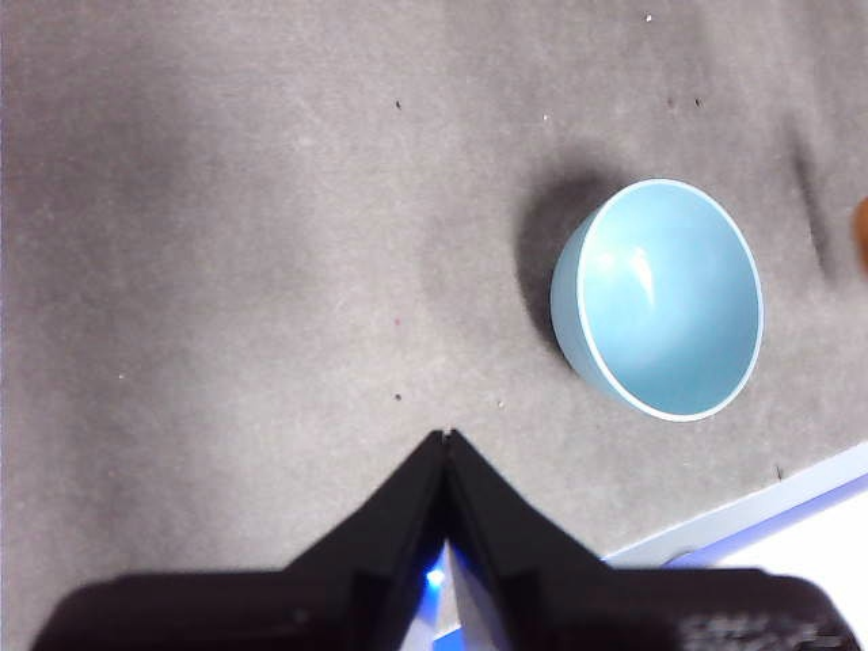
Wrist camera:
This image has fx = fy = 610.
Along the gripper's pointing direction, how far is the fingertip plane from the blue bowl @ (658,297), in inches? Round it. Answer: 10 in.
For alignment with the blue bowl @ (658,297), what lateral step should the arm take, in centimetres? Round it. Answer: 13 cm right.
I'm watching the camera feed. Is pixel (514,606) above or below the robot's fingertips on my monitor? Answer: Below.
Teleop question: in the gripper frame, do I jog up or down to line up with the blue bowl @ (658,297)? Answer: Down.
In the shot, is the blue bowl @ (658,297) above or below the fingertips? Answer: Above.
